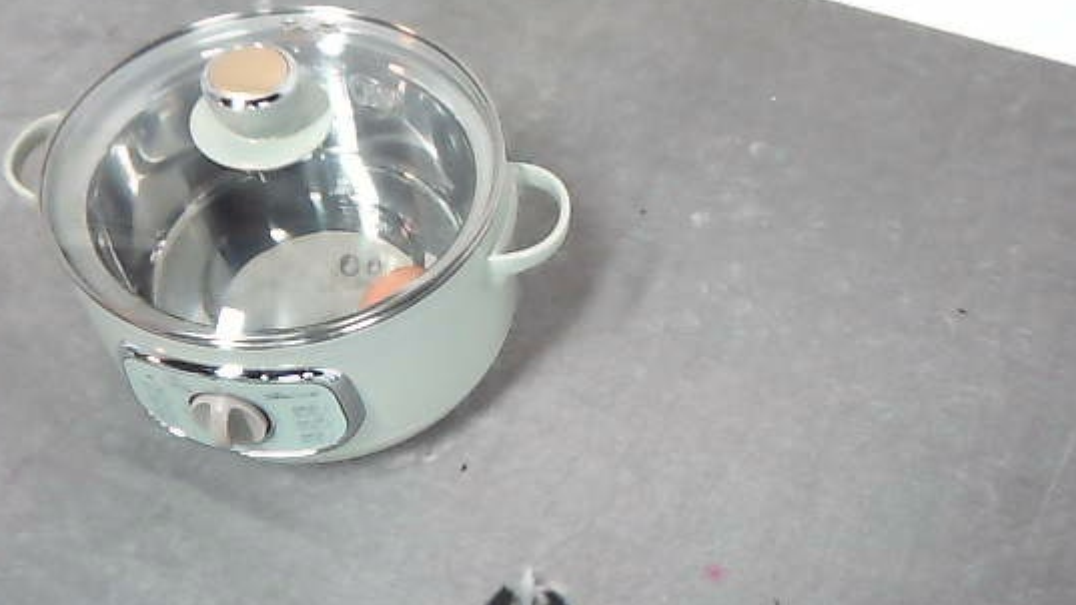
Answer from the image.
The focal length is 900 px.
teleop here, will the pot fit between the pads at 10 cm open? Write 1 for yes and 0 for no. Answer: 0
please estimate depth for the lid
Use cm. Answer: The lid sits about 44.1 cm away.
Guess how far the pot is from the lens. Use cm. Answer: Depth: 45.0 cm.
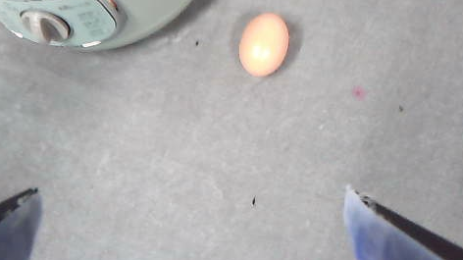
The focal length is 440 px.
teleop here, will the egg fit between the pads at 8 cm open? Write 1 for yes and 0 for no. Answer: 1
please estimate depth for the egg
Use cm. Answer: The egg sits about 38.4 cm away.
